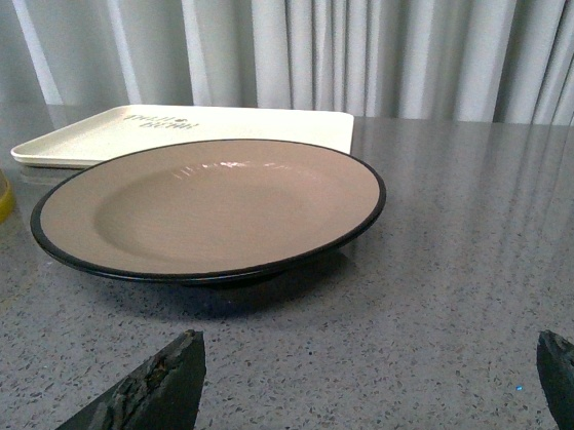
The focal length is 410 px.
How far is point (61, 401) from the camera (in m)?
0.185
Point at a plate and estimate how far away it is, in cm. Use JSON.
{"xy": [211, 210], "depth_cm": 31.8}
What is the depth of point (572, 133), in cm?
61.4
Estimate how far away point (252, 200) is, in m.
0.334
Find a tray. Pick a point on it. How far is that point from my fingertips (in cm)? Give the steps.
Where the fingertips would meet: at (361, 343), depth: about 10.0 cm
Tray: at (130, 128), depth: about 59.9 cm
Ahead = object depth - fingertip depth = 59.9 - 10.0 = 49.9 cm
Right of the fingertips: about -30.0 cm
Down from the fingertips: about -20.3 cm
Distance = sqrt(ahead^2 + right^2 + down^2) = sqrt(49.9^2 + (-30.0)^2 + (-20.3)^2) = 61.7 cm
